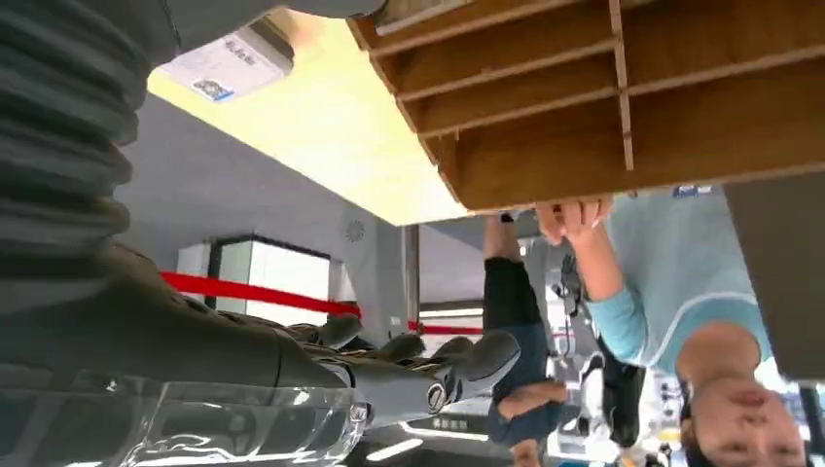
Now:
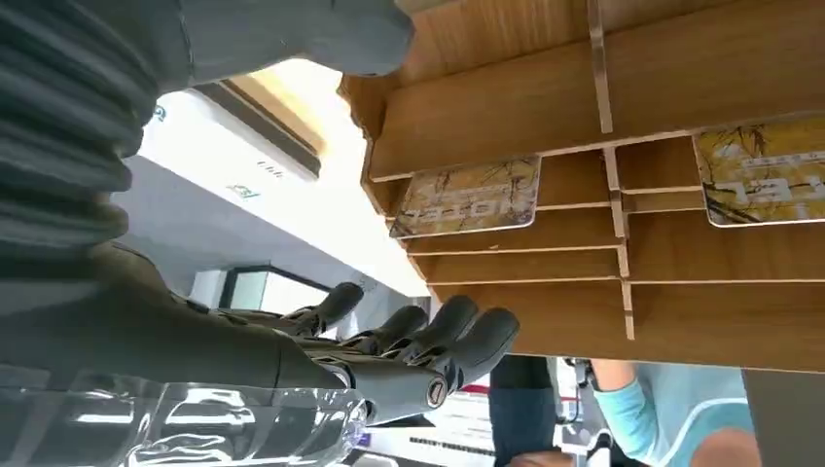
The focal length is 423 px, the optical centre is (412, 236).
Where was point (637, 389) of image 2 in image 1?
[626, 296]
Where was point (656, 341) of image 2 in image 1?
[656, 169]
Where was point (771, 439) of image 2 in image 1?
[763, 269]
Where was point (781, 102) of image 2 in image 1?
out of view
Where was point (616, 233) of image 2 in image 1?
[612, 26]
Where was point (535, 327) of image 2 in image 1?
[528, 179]
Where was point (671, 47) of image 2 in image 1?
out of view
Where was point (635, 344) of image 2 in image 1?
[634, 175]
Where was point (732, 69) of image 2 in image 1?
out of view
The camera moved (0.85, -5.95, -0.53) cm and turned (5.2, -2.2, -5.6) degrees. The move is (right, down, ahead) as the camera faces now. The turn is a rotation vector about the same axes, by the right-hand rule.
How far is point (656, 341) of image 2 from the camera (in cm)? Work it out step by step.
Same point in image 1: (656, 169)
Lens distortion: small
Corrected for the turn = (656, 169) rotated by (-5.2, 2.2, 5.6) degrees = (680, 232)
Disparity in y = 232 − 341 = -109 px
Pixels from centre = 232 − 236 = -4 px
Depth = (focal length × move down − pixels from centre × move ahead) ÷ disparity = (423 × (-5.95) − (-4) × (-0.53)) ÷ (-109) = (-2516.85 − 2.12) ÷ (-109) = -2518.97 ÷ (-109) = 23.1 cm
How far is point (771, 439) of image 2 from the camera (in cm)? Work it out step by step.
Same point in image 1: (763, 269)
Lens distortion: small
Corrected for the turn = (763, 269) rotated by (-5.2, 2.2, 5.6) degrees = (790, 347)
Disparity in y = 347 − 439 = -92 px
Pixels from centre = 347 − 236 = 111 px
Depth = (focal length × move down − pixels from centre × move ahead) ÷ disparity = (423 × (-5.95) − 111 × (-0.53)) ÷ (-92) = (-2516.85 − (-58.83)) ÷ (-92) = -2458.02 ÷ (-92) = 26.7 cm
